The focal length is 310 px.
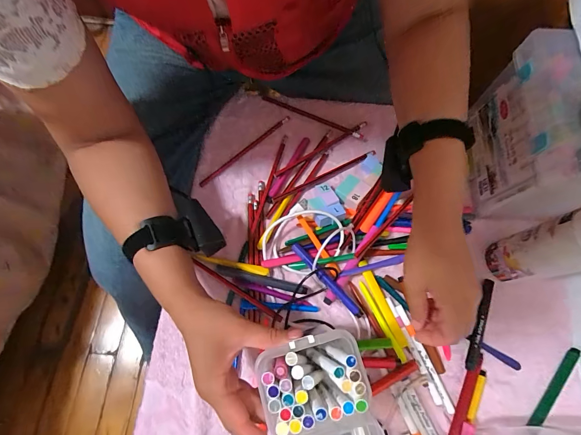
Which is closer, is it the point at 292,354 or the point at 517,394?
the point at 292,354

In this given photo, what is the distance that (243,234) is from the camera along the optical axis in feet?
1.473

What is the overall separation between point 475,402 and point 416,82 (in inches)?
15.47

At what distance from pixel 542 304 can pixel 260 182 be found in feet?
1.475

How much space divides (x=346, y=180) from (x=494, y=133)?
211 millimetres

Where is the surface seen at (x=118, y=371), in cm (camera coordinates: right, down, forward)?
(-45.9, 40.9, 82.1)

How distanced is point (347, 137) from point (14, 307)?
0.830 metres

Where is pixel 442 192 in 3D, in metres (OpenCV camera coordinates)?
(0.154, -0.025, 0.314)

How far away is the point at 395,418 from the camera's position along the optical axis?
37.4cm

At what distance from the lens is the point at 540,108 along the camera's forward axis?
1.148 ft

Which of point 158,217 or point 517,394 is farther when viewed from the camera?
point 517,394

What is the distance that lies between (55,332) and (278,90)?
870 millimetres

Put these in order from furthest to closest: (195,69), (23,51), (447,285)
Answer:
1. (195,69)
2. (447,285)
3. (23,51)

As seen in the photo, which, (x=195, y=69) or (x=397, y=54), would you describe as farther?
(x=195, y=69)

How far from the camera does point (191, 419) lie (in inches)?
14.51

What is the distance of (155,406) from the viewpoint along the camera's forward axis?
0.374 m

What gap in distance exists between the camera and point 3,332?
731 mm

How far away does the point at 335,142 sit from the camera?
1.649 ft

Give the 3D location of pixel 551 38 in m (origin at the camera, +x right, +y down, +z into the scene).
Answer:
(0.308, -0.212, 0.365)

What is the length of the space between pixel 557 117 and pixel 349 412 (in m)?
0.370

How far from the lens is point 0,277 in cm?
67.8

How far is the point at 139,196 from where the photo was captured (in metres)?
0.354

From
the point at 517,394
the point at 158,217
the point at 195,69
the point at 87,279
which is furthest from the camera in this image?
the point at 87,279
